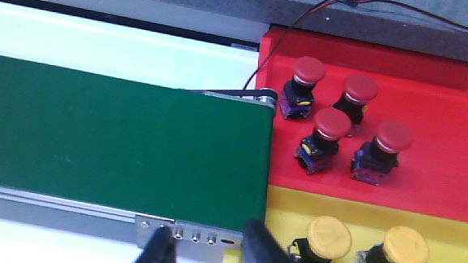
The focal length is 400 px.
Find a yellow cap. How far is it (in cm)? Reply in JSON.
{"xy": [330, 239], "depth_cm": 33.7}
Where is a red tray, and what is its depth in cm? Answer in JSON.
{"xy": [422, 85], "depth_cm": 56.5}
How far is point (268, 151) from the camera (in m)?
0.393
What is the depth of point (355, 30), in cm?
51.4
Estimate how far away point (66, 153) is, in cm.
36.6
